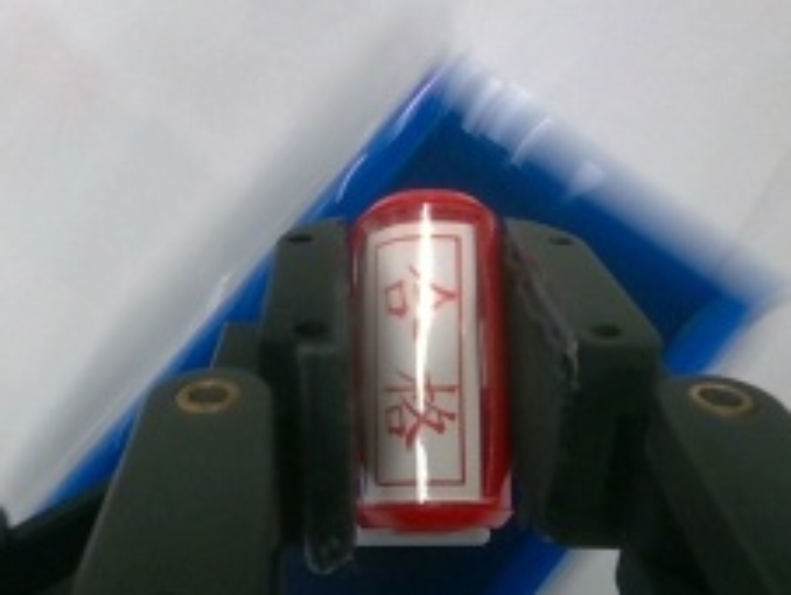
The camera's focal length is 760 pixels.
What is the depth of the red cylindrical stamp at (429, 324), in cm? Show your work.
Physical size ≈ 4.7 cm
Edges: (426, 190), (435, 529)
Size in pixels = √((435 - 426)² + (529 - 190)²) = 339 px
Distance from the camera = focal length × physical size / size in pixels = 760 × 4.7 / 339 = 10.5 cm
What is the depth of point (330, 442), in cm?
8.7
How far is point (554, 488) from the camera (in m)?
0.089
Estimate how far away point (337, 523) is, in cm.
9.1
